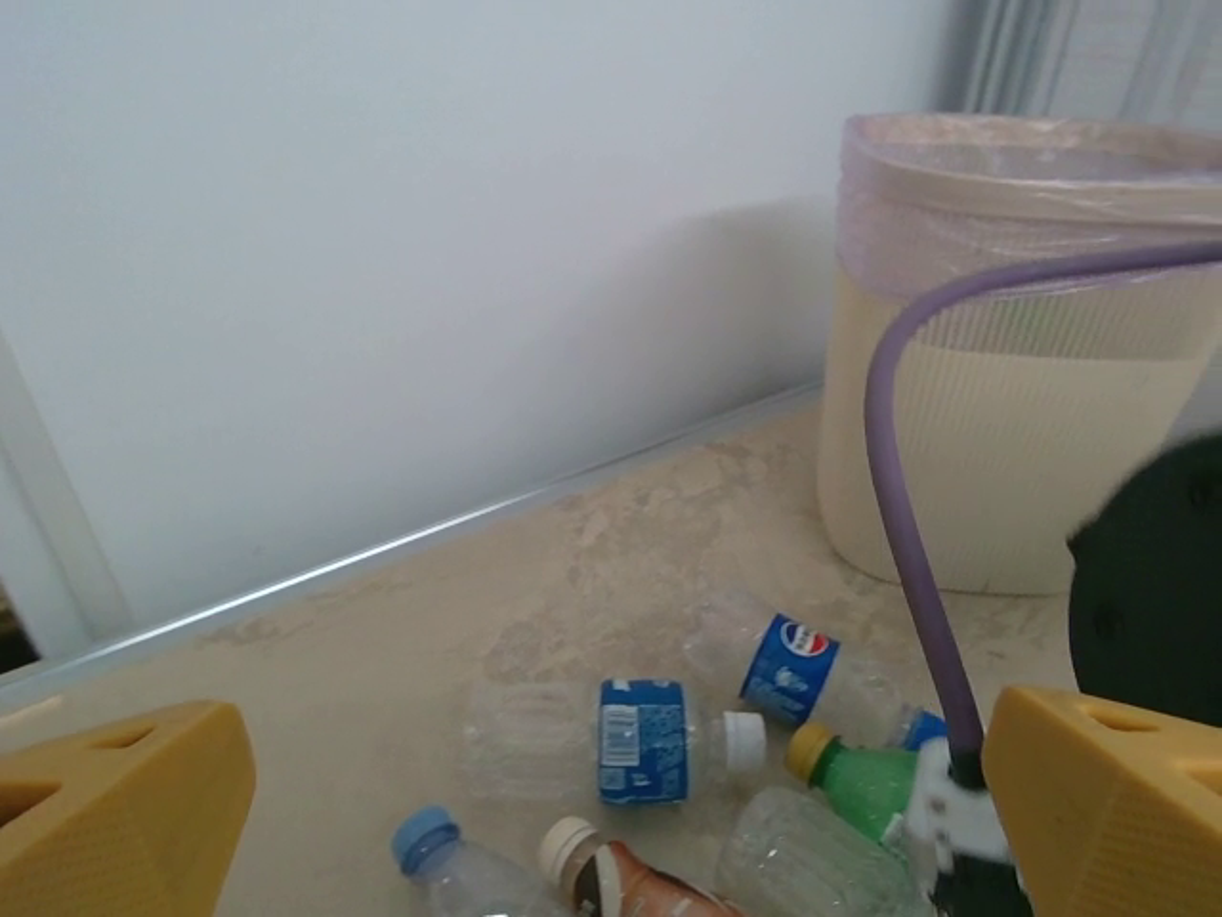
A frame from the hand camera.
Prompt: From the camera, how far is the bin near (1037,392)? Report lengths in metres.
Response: 0.454 metres.

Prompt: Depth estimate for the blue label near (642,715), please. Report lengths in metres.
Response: 0.388 metres, roughly.

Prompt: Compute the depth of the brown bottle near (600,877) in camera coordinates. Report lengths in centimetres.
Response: Somewhere near 34.1 centimetres.

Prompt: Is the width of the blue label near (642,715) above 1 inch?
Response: Yep

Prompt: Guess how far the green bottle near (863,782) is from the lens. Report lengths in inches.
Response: Estimated at 14.5 inches.

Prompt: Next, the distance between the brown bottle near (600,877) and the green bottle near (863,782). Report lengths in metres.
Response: About 0.138 metres, straight-line.

